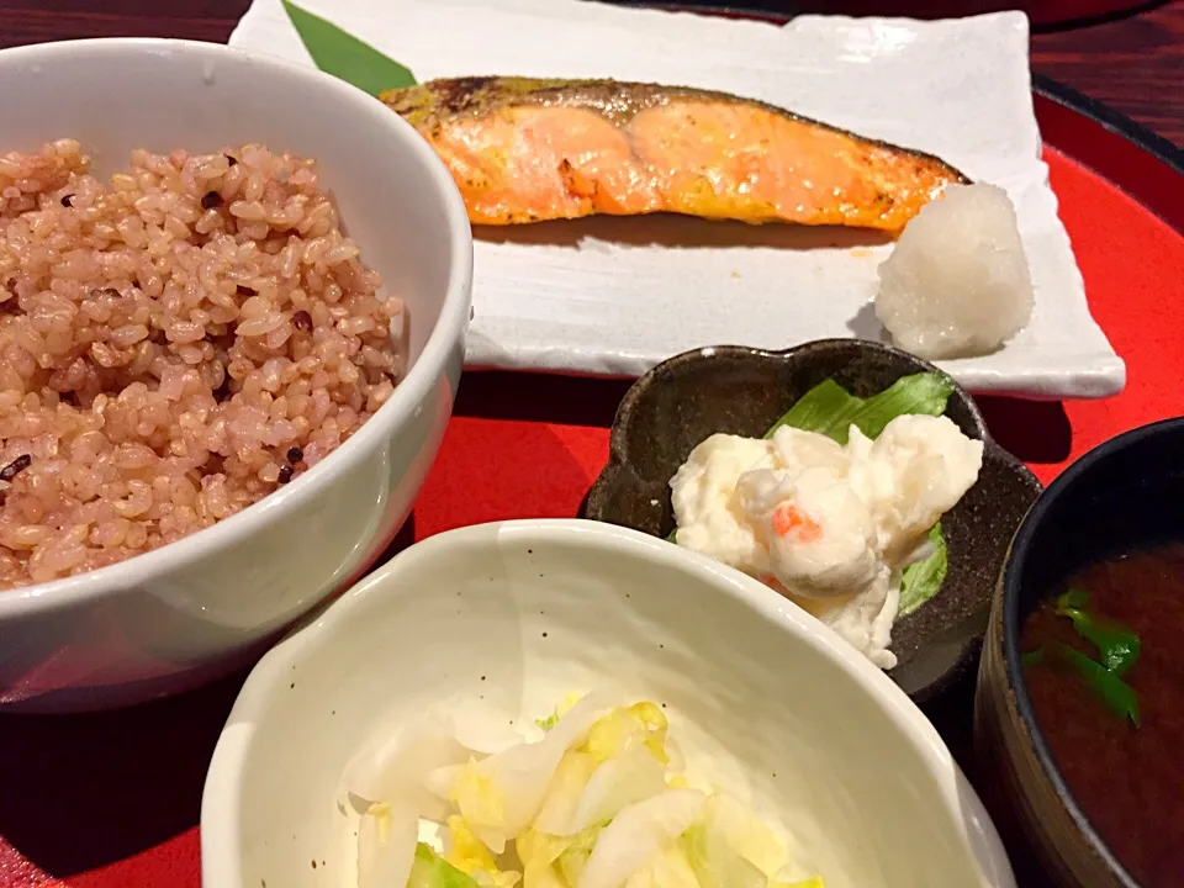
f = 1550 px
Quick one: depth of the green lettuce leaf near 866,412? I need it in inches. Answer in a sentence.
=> The distance from the camera to the green lettuce leaf near 866,412 is 12.8in.
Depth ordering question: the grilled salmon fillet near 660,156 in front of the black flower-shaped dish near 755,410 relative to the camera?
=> no
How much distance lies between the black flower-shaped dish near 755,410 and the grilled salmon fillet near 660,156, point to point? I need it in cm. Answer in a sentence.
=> The grilled salmon fillet near 660,156 lies at a distance from the black flower-shaped dish near 755,410 of about 9.8cm.
